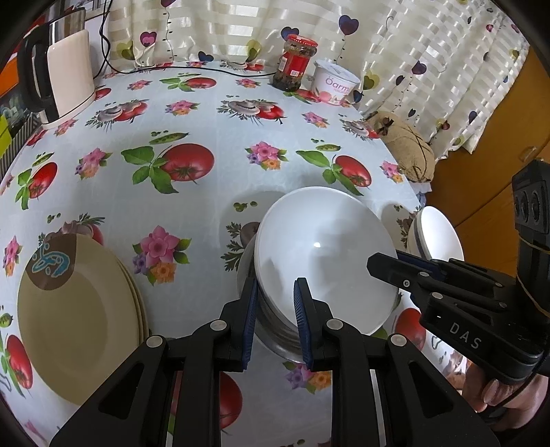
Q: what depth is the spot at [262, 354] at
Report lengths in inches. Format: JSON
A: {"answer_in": 6.3}
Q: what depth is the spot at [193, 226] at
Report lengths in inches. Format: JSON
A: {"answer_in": 7.7}
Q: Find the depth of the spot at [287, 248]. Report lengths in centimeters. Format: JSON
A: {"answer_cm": 16.1}
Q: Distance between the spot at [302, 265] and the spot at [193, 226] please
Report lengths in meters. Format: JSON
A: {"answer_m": 0.111}
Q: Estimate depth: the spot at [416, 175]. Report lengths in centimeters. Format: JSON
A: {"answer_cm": 55.4}
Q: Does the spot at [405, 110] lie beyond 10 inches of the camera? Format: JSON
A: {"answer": true}
